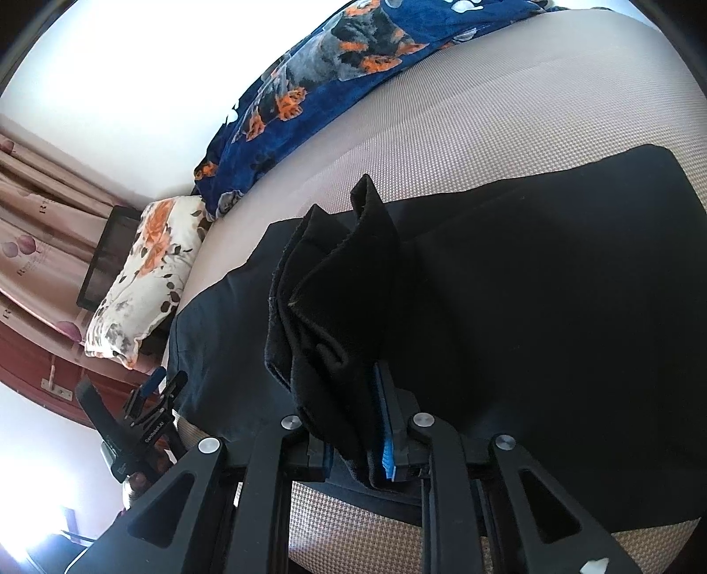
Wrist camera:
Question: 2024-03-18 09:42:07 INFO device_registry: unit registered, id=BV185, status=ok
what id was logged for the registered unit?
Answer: the registered unit's id is BV185.

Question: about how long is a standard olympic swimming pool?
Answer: 50 metres

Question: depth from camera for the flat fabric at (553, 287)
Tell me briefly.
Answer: It's 0.095 m away.

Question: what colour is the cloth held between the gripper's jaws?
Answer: black

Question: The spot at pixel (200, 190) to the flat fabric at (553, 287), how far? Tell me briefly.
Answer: That's roughly 0.757 m.

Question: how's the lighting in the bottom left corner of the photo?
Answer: very bright and blown out

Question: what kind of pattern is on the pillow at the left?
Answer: orange flowers and dark leaf shapes

